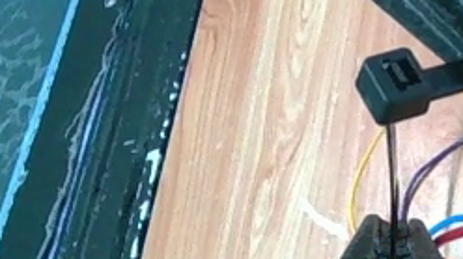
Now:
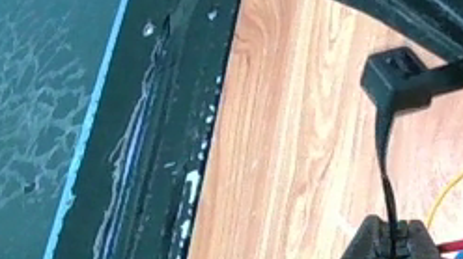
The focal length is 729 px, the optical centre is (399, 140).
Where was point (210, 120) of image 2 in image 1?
[173, 97]
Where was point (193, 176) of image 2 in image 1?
[154, 155]
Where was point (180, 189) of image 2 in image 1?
[139, 168]
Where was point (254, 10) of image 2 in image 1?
out of view
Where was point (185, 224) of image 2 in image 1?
[144, 205]
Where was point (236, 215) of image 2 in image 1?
[198, 197]
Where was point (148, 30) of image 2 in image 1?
[110, 1]
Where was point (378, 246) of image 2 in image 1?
on the gripper
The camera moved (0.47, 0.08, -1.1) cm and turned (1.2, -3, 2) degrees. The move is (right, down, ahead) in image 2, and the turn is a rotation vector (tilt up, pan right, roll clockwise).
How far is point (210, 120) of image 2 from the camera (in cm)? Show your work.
In image 1: (173, 97)
Lens distortion: small
Corrected for the turn = (173, 97) rotated by (-1.2, 3, -2) degrees = (213, 120)
Shift in x = 213 - 210 = 3 px, too small to triangulate
Estimated depth ≈ 43.5 cm
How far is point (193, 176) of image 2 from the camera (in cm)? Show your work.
In image 1: (154, 155)
Lens distortion: small
Corrected for the turn = (154, 155) rotated by (-1.2, 3, -2) degrees = (197, 178)
Shift in x = 197 - 193 = 4 px, too small to triangulate
Estimated depth ≈ 42.2 cm
